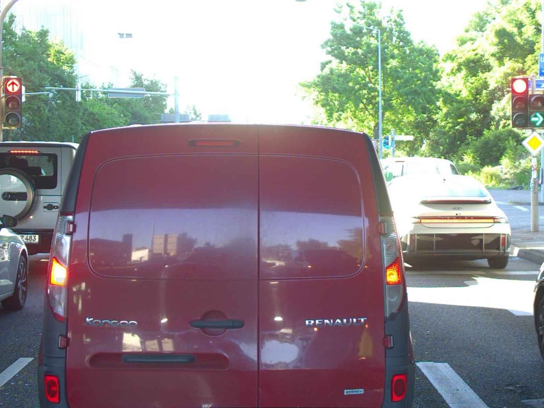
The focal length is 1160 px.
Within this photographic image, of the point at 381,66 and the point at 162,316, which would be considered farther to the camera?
the point at 381,66

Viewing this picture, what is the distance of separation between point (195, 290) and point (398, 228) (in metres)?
0.94

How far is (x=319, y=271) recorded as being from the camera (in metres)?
5.12

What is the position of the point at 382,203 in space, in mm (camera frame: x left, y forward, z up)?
(-490, 5164, 3)

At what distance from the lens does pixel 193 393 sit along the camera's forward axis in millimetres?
5036

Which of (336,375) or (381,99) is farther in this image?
(381,99)

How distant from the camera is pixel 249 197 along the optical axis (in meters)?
5.09

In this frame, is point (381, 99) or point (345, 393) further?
point (381, 99)

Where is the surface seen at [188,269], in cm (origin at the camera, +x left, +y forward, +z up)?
(36, 507, -28)

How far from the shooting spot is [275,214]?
510 cm

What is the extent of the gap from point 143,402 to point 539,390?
13.8 ft

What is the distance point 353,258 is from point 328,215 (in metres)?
0.22

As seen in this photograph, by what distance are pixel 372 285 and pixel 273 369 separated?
0.57 metres

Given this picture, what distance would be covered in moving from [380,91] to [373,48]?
287 centimetres

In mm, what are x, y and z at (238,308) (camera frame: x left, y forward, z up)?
(146, 5074, -451)

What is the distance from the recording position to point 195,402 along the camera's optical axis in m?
5.07

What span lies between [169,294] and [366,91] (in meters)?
69.3

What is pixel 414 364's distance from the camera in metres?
5.14

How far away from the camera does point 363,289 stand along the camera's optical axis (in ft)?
16.8

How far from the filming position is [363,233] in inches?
202

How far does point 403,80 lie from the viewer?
71.9m
